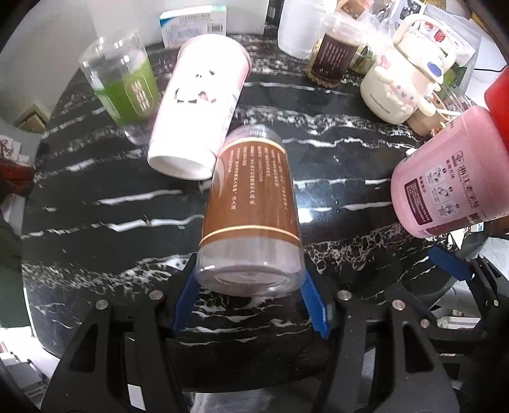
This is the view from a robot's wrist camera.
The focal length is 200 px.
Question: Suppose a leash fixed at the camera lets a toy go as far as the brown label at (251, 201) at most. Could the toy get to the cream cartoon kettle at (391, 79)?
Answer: no

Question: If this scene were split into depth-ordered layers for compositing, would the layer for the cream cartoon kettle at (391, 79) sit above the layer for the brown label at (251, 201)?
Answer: no

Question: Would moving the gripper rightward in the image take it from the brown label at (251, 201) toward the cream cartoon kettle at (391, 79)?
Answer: yes

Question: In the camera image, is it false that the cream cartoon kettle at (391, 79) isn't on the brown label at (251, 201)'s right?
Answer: yes

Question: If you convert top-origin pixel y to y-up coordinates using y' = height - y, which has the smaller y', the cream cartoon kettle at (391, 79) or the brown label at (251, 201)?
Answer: the brown label

